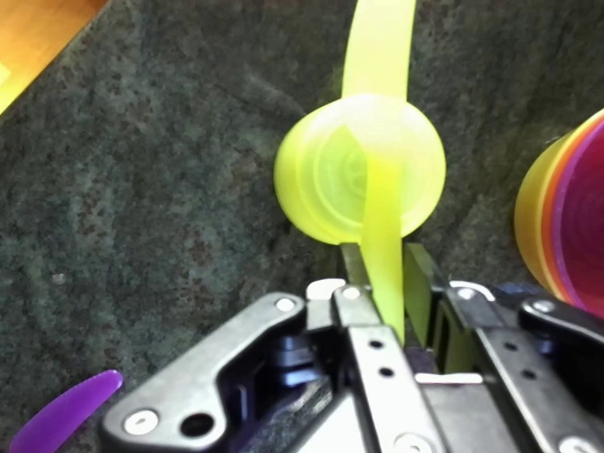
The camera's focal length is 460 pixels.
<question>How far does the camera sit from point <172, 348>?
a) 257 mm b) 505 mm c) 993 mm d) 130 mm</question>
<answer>a</answer>
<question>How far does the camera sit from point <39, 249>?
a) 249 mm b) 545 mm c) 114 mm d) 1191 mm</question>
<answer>a</answer>
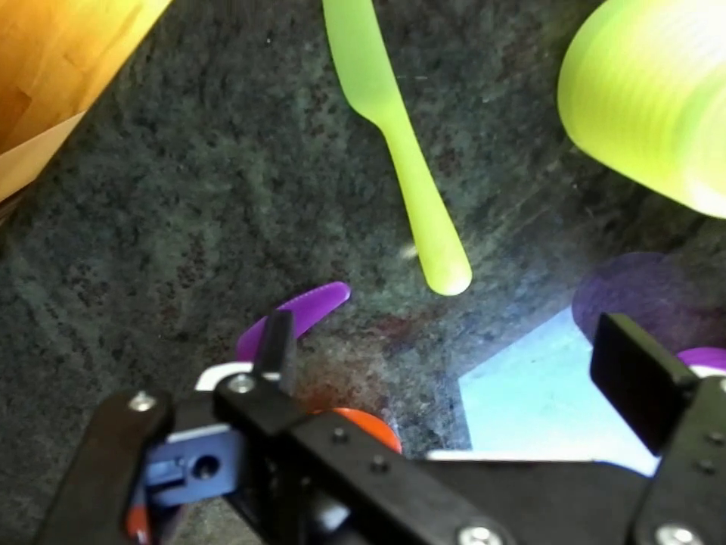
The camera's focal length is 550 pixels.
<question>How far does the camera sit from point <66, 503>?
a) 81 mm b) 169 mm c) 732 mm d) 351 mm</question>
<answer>a</answer>
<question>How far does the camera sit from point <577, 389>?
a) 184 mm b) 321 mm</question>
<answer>b</answer>
